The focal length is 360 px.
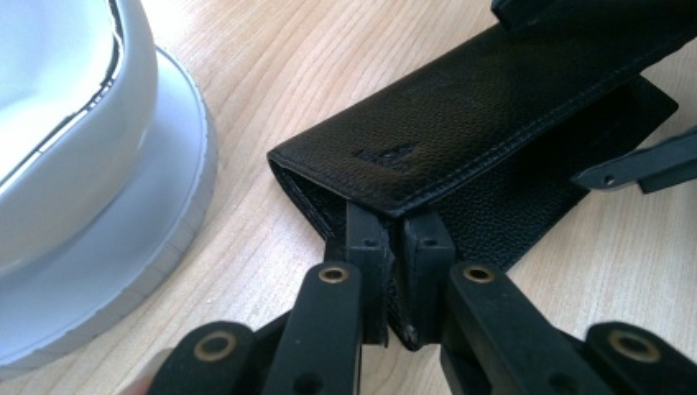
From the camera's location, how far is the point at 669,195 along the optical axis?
0.174 meters

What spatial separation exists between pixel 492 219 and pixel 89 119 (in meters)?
0.149

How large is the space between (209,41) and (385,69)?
0.100 meters

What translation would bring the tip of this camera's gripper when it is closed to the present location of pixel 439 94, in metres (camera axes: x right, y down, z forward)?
(0.026, -0.048, 0.026)

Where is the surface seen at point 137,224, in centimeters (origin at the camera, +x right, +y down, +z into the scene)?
(-8.2, 1.0, 13.7)

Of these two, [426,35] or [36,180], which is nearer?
[36,180]

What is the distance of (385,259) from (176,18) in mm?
204

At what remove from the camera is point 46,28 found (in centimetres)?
14.7

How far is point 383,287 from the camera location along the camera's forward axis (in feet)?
0.254

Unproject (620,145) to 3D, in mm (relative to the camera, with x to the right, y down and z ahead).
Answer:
(140, -27, 182)

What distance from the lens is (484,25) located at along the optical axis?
0.221 meters

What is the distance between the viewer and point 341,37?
20.8cm

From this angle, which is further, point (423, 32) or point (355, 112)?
point (423, 32)

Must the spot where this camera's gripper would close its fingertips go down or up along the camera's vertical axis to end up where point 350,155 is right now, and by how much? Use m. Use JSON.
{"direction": "up", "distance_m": 0.021}

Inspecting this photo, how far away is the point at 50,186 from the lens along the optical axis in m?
0.086

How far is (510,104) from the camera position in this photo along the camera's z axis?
117 mm

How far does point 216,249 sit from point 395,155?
0.086 meters

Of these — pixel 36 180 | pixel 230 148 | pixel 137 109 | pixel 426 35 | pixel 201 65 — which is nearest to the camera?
pixel 36 180

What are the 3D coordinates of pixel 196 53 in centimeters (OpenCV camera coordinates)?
(-8.4, -7.9, 19.5)

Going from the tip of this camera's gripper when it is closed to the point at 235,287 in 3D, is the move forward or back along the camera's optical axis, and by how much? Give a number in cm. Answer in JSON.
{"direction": "forward", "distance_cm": 2.8}

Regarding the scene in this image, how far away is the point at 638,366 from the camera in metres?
0.051

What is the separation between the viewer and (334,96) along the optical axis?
0.618ft

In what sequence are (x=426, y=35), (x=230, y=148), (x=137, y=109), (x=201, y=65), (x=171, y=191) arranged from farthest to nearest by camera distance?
1. (x=426, y=35)
2. (x=201, y=65)
3. (x=230, y=148)
4. (x=171, y=191)
5. (x=137, y=109)

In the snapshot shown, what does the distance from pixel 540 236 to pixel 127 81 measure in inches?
6.46

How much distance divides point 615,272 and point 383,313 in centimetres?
13.3

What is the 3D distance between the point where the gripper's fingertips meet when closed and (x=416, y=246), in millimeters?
37

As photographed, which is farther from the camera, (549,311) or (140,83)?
(549,311)
